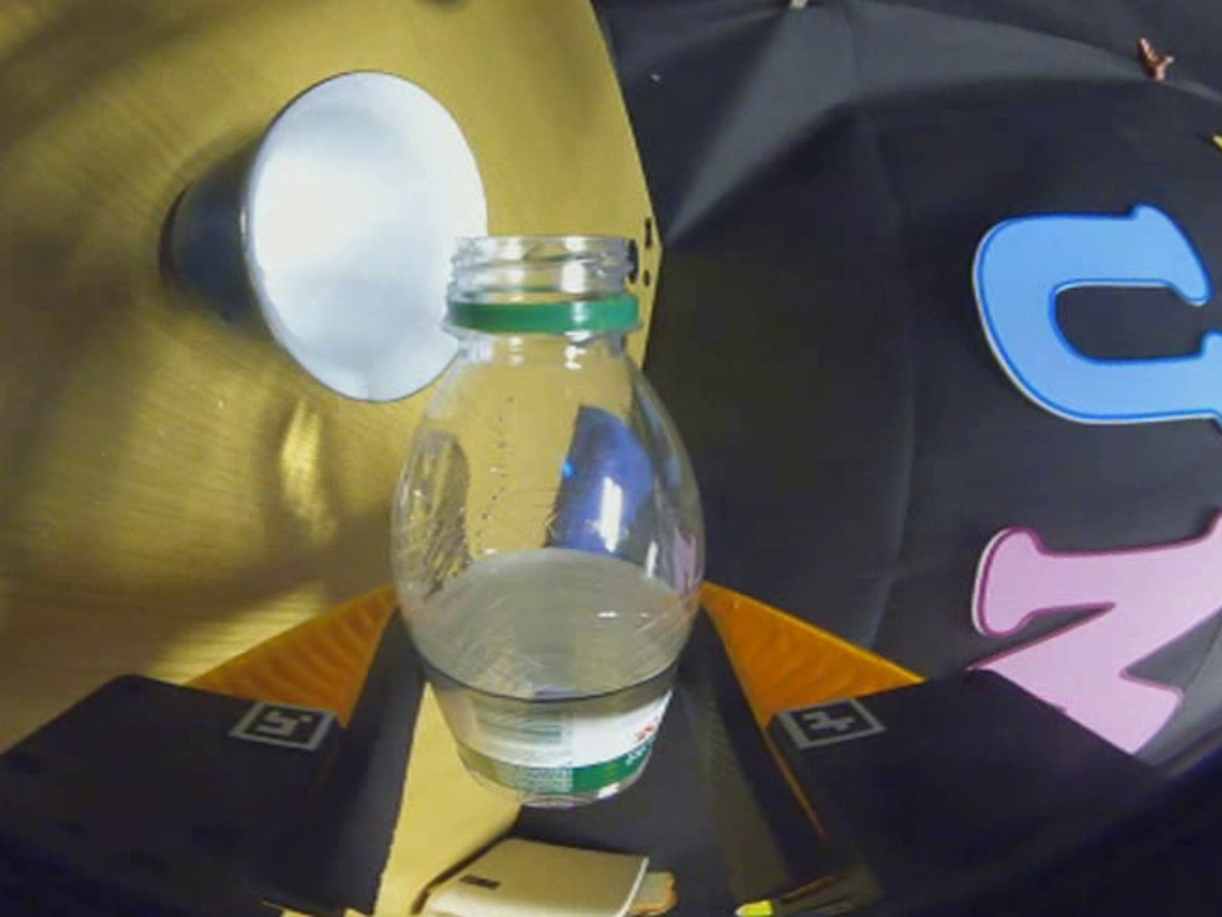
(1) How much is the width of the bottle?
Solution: 56 mm.
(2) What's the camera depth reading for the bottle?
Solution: 98 mm.
